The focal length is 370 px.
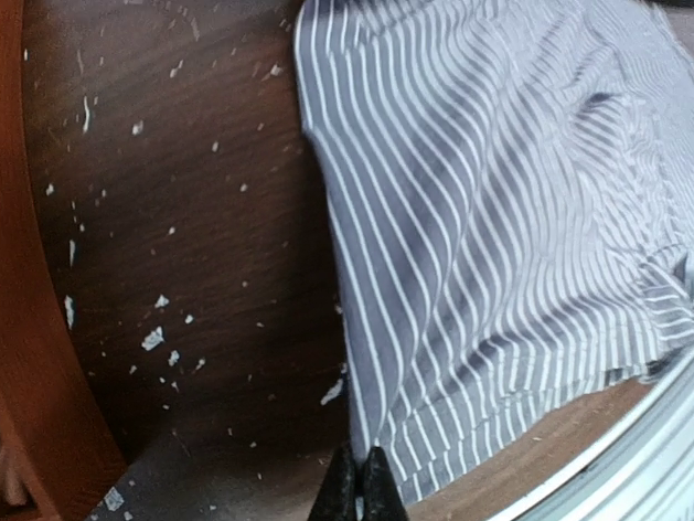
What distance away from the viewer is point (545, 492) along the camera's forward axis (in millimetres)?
145

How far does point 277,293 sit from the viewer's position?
12.7 cm

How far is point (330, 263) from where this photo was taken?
0.431ft

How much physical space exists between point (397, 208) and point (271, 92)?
0.07m

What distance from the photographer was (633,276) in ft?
0.50

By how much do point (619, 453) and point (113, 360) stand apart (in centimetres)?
26.2

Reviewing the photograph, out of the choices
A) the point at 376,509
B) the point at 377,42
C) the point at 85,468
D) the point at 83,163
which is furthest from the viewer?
the point at 377,42

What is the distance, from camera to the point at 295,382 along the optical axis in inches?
4.94

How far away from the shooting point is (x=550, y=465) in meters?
0.14

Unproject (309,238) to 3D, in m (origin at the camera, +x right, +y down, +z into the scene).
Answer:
(-0.013, -0.008, 0.131)

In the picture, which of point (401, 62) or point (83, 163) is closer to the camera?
point (83, 163)

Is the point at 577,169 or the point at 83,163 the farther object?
the point at 577,169

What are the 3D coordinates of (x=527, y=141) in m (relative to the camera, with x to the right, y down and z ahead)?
(0.079, -0.053, 0.145)

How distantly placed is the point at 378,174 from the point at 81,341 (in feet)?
0.43

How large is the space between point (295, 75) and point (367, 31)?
3.9 centimetres

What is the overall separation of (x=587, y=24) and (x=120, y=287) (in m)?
0.29

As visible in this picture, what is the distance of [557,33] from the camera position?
0.16 m

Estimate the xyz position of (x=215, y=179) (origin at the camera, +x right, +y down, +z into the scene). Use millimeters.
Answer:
(-48, -30, 127)

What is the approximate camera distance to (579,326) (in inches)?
5.55

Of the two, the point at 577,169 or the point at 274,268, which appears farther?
the point at 577,169

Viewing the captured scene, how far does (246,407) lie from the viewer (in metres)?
0.12

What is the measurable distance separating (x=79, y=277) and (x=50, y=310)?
1.7 cm

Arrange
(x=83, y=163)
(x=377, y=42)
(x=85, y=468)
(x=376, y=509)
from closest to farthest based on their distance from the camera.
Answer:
(x=376, y=509) < (x=85, y=468) < (x=83, y=163) < (x=377, y=42)
